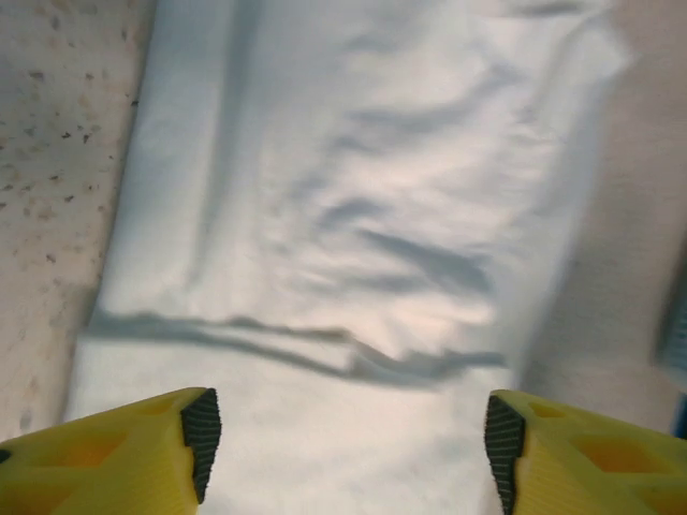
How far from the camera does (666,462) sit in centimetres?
6.1

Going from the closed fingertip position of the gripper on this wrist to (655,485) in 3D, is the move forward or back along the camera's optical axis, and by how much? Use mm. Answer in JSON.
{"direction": "back", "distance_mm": 38}

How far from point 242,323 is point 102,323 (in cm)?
5.0

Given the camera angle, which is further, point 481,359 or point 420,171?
point 481,359

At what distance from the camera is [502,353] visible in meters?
0.28

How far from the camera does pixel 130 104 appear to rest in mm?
133

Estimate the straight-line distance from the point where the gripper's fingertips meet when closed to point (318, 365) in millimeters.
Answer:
104

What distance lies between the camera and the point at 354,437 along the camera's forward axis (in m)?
0.22

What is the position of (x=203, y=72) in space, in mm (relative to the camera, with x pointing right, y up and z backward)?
(-48, 64, -143)

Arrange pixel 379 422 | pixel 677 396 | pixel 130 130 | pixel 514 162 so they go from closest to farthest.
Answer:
pixel 130 130 < pixel 379 422 < pixel 514 162 < pixel 677 396

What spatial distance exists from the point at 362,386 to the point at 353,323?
0.04 metres

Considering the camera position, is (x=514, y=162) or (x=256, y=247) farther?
(x=514, y=162)

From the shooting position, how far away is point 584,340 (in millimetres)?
354

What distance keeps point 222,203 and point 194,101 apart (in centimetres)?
3.6

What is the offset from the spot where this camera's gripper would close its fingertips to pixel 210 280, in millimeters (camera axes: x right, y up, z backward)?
(-52, 25, -66)

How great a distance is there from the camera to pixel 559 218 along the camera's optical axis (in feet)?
0.96

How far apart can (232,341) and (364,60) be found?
131mm

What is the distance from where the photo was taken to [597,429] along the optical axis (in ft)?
0.23

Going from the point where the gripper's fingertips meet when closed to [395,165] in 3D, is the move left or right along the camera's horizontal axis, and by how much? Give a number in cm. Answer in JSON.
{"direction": "right", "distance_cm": 2.4}

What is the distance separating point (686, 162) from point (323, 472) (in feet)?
1.47

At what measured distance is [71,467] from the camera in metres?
0.06

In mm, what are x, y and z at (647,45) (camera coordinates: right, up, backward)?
(236, 164, -320)

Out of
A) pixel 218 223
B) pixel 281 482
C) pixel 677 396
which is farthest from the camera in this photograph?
pixel 677 396

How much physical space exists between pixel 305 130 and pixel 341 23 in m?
0.05

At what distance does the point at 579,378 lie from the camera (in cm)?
36.2

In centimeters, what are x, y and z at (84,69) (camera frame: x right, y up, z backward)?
(-7.8, 5.6, -12.4)

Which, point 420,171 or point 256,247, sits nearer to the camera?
point 256,247
